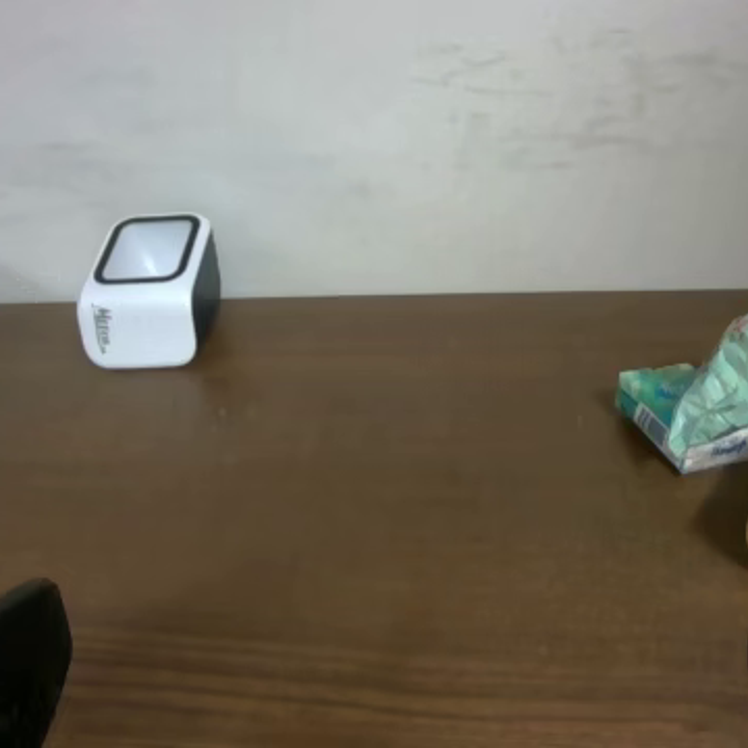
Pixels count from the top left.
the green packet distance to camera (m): 0.36
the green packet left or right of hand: right
